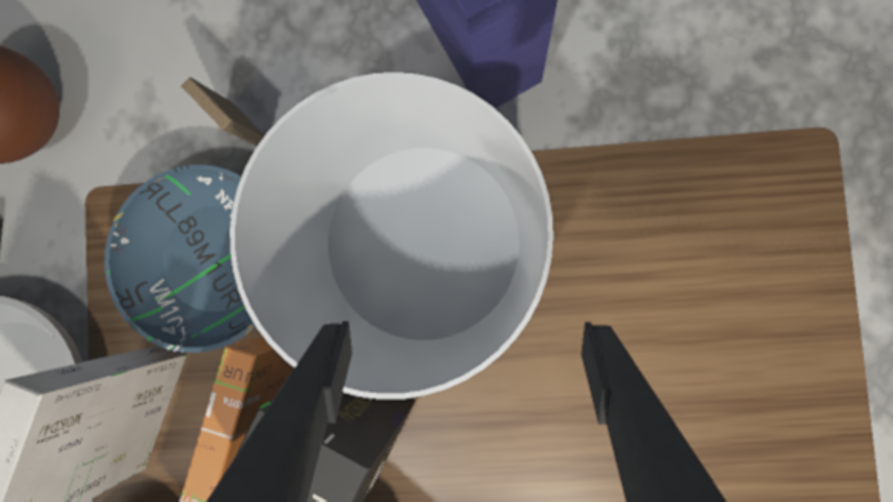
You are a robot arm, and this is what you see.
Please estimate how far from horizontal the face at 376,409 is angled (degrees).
90 deg
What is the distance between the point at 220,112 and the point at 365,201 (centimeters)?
9cm
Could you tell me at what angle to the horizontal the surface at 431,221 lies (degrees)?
0 deg
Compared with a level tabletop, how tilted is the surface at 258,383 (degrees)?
90 deg
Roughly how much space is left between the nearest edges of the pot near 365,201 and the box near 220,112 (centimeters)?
5cm
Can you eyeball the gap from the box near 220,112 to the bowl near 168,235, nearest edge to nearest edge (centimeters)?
2cm
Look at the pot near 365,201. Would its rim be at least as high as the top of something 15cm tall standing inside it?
no
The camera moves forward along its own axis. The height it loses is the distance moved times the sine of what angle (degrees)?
84 deg
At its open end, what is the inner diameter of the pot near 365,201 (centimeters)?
13cm
